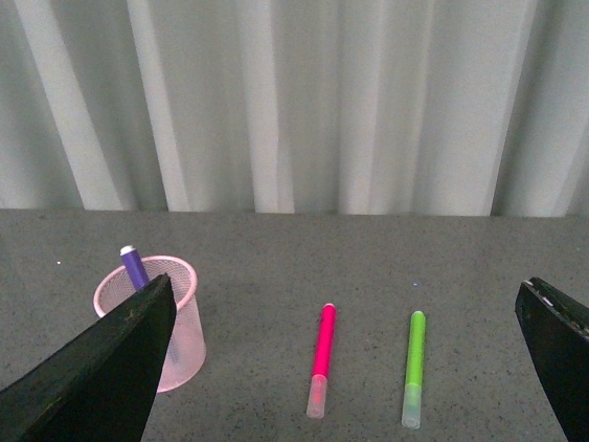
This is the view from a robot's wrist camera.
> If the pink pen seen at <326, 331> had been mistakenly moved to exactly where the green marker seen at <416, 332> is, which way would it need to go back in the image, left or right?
Left
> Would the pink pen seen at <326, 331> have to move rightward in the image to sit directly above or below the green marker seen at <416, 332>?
Yes
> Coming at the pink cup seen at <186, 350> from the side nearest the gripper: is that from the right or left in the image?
Right
